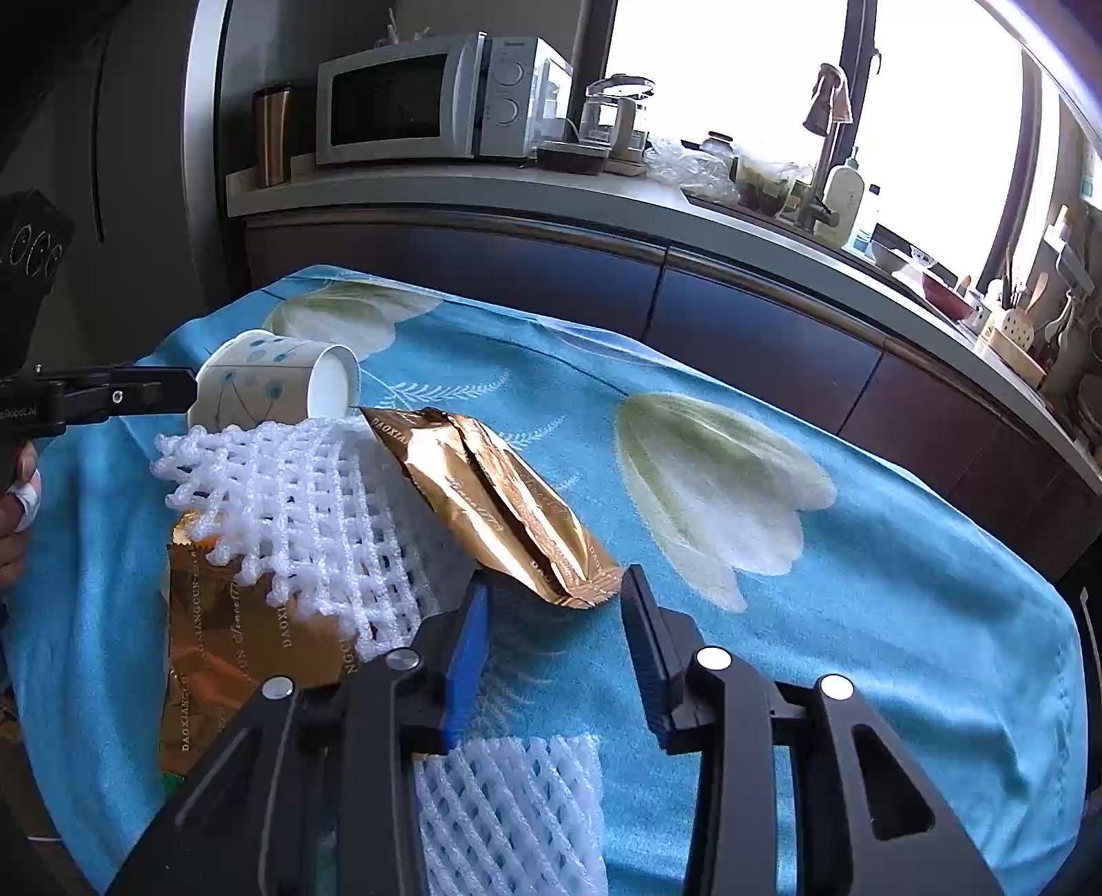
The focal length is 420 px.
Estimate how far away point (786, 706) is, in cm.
6.6
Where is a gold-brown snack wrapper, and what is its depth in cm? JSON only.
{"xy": [227, 642], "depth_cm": 9.7}
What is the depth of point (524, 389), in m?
0.247
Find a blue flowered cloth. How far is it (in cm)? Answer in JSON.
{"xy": [809, 558], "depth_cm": 18.7}
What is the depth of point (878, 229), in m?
0.698
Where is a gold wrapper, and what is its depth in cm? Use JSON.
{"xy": [510, 521], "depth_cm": 13.6}
